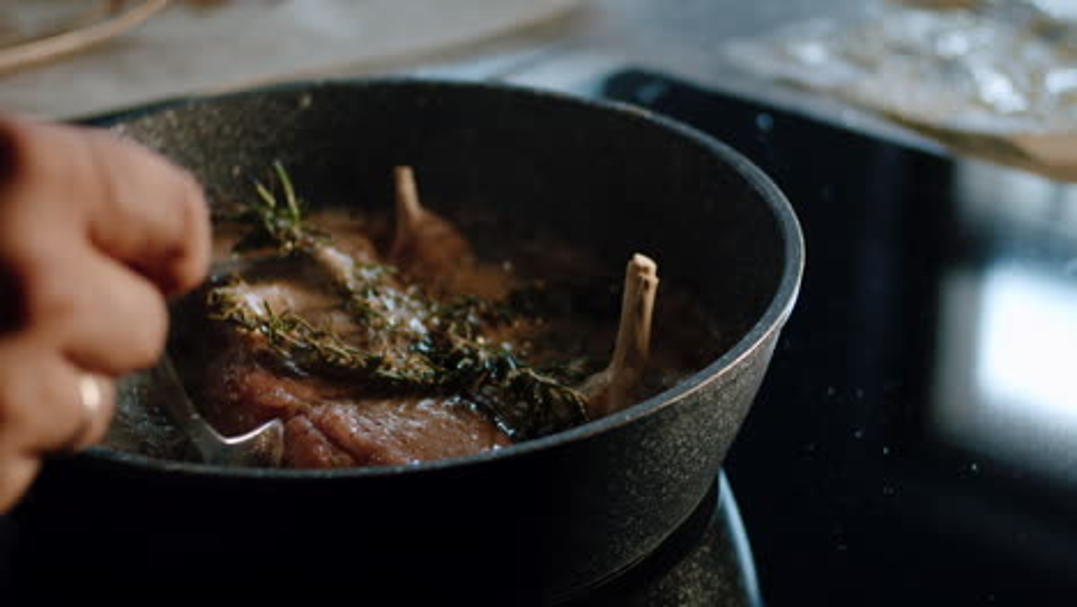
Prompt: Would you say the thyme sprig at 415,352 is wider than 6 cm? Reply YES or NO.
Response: NO

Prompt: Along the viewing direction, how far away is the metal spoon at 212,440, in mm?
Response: ~544 mm

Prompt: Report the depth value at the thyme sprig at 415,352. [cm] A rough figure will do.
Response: ~57 cm

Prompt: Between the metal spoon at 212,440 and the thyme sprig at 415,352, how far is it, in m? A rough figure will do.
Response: ~0.07 m

